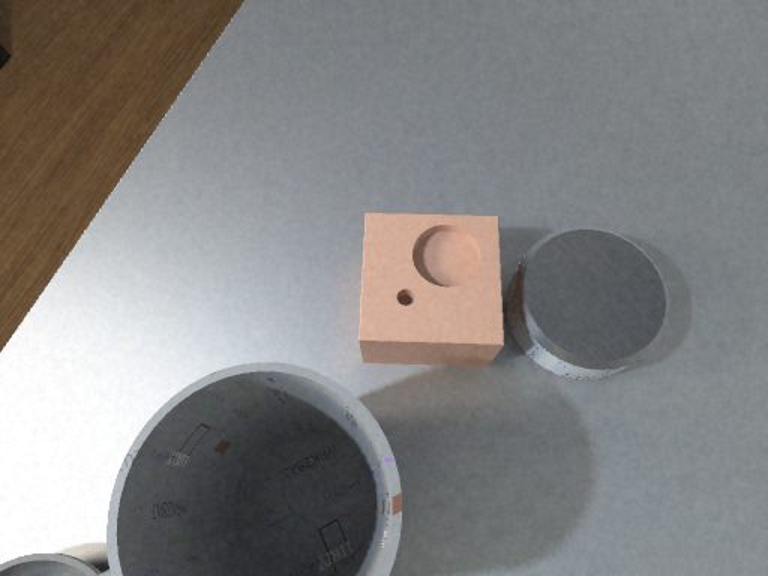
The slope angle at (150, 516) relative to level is 88 deg.
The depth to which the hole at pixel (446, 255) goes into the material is 0.8 cm.
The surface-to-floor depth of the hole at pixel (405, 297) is 1.0 cm.
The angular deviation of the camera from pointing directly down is 21 deg.
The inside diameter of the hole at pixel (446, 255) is 3.6 cm.
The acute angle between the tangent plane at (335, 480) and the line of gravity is 90 deg.
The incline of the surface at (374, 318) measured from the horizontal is 0 deg.
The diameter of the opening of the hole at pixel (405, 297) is 0.9 cm.
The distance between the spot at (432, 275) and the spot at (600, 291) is 9.3 cm.
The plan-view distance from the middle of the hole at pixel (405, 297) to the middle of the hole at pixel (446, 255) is 3.2 cm.
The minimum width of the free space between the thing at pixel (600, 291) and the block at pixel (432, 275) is 1.1 cm.
